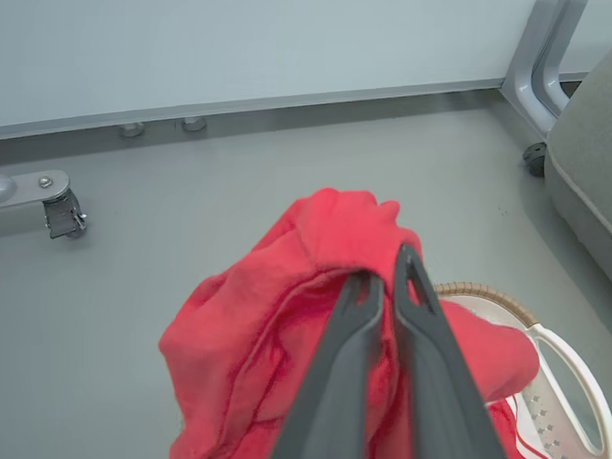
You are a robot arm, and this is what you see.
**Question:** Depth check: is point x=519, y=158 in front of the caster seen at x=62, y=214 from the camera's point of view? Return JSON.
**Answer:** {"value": false}

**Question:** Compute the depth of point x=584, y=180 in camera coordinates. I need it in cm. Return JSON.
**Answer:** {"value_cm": 43.3}

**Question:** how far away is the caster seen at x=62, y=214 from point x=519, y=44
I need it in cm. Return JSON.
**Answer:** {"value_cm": 73.8}

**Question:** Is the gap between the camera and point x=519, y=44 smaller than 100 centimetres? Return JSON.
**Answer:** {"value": true}

